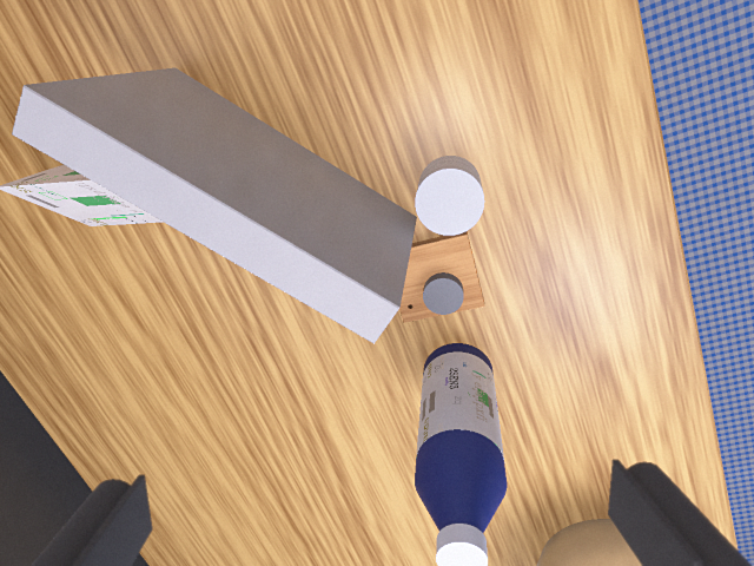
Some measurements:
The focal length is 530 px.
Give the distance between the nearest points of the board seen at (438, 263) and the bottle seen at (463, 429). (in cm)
3.4 cm
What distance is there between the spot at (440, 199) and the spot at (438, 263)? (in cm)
7.2 cm
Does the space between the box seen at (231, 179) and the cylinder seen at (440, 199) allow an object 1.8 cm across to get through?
no
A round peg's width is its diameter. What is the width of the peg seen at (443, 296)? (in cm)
3.3 cm
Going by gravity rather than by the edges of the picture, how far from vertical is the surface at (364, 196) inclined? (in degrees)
0 degrees
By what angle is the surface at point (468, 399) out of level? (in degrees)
90 degrees
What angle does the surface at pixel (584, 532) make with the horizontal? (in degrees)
68 degrees
